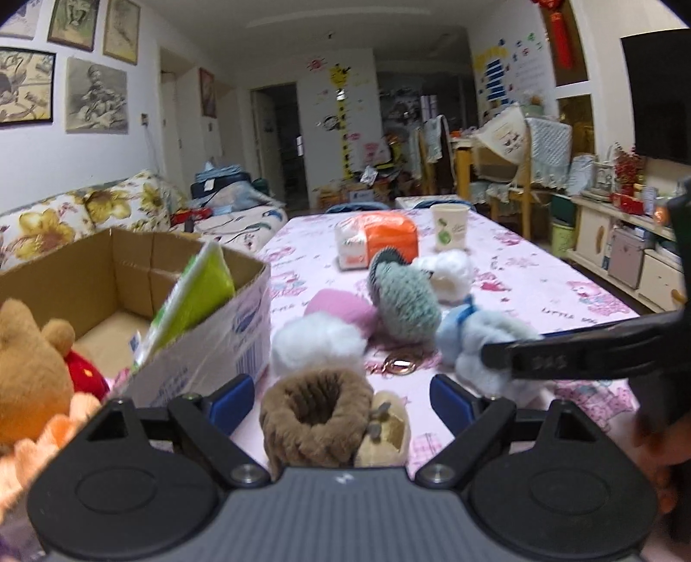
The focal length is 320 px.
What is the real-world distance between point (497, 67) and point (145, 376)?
9.822 ft

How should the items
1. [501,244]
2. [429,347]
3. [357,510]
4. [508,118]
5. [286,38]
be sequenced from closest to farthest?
[357,510] → [429,347] → [501,244] → [508,118] → [286,38]

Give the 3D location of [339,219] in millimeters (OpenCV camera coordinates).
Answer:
(-10, -211, 809)

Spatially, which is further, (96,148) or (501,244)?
(96,148)

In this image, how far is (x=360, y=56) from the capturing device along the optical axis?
9.650ft

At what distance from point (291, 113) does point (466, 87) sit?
2.294 metres

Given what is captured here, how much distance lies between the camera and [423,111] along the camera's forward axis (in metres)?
3.491

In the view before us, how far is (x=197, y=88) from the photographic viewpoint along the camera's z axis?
203.0cm

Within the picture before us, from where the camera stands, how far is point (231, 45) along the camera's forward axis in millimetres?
2301

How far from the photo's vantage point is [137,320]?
266 millimetres

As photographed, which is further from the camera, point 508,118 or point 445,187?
point 445,187

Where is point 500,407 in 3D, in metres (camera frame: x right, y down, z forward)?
(0.047, 0.032, 0.085)

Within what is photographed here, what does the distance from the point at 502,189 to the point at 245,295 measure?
74.25 inches

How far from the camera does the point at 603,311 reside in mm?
273

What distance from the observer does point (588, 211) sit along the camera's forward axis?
44.72 inches

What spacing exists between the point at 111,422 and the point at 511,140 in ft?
6.129

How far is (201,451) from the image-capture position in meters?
0.066

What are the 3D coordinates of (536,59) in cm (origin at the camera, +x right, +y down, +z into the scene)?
(128.8, -162.3, 138.4)

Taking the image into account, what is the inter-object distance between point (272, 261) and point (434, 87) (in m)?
4.107

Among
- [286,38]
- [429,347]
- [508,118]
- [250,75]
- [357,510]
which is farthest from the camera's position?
[250,75]

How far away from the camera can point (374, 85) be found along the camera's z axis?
10.145ft

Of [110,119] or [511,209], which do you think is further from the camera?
[511,209]

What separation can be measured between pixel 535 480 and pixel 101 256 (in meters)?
0.340
